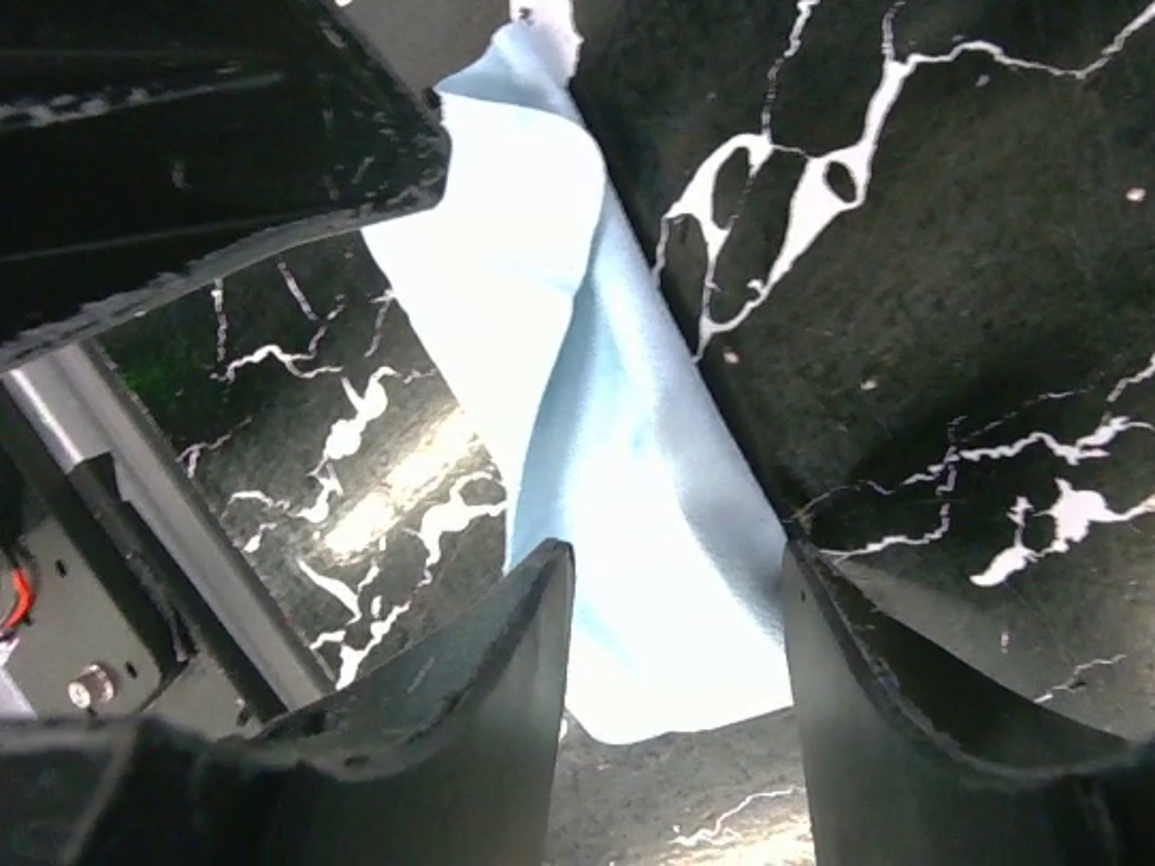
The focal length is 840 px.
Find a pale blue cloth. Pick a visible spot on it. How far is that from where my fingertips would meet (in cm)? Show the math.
Where the fingertips would meet: pixel (676, 472), depth: about 14.9 cm
Pale blue cloth: pixel (523, 289), depth: about 16.2 cm
Forward = object depth - fingertip depth = 16.2 - 14.9 = 1.3 cm
Right of the fingertips: about -3.0 cm
Down from the fingertips: about -3.4 cm
Distance = sqrt(forward^2 + right^2 + down^2) = sqrt(1.3^2 + (-3.0)^2 + (-3.4)^2) = 4.7 cm
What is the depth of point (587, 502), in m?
0.166
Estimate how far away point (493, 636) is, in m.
0.083
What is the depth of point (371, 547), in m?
0.221
